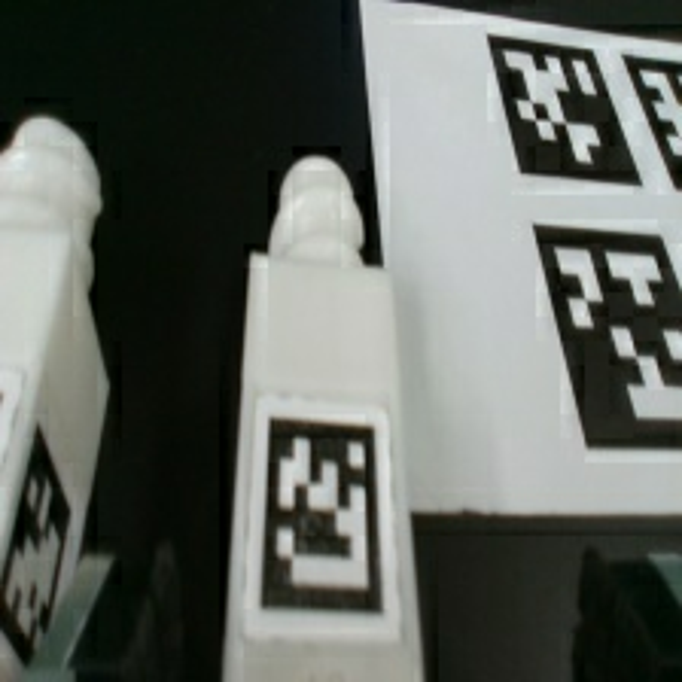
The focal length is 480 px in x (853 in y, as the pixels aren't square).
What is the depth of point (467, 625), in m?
0.110
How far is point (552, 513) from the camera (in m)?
0.123
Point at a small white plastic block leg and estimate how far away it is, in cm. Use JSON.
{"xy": [324, 567], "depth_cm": 7.9}
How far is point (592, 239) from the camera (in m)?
0.163
